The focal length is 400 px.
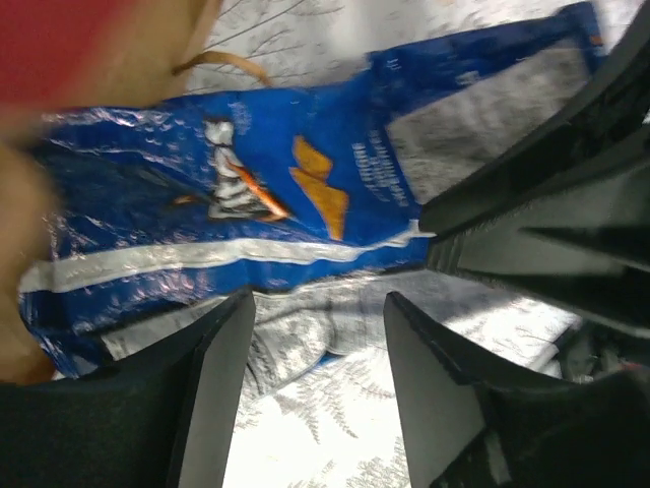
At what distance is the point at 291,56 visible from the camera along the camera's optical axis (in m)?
0.212

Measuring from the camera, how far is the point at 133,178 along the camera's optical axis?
170 mm

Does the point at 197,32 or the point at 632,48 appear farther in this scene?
the point at 197,32

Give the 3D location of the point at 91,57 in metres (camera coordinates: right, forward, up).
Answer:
(-0.099, 0.164, 0.081)

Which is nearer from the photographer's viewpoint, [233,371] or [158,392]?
[158,392]

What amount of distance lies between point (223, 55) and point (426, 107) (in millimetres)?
110

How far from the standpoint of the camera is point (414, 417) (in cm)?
11.4

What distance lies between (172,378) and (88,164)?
12.7 centimetres

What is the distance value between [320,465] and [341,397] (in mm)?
43

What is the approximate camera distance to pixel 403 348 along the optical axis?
13.0cm

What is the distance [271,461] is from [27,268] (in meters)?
0.159

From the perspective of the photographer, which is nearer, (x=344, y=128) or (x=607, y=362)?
(x=344, y=128)

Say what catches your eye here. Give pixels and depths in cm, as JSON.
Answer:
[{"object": "long blue-and-white packet", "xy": [305, 193], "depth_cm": 18.2}]

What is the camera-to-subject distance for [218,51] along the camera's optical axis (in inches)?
7.58

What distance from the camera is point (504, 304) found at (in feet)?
1.050

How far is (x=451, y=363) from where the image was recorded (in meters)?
0.083

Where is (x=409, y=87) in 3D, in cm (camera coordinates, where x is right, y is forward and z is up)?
(4.5, 21.4, 8.8)

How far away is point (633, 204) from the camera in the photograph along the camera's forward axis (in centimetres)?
12.8
